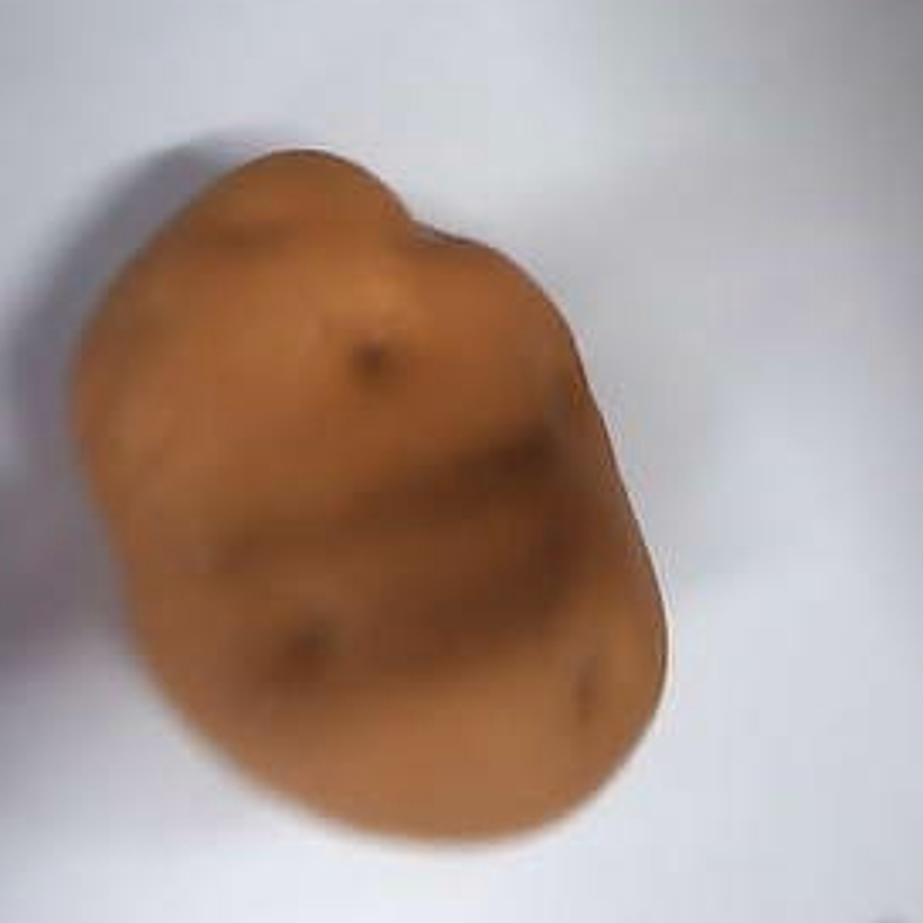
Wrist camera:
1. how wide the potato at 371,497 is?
6.9 cm.
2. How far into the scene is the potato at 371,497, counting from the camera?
19.0 cm.
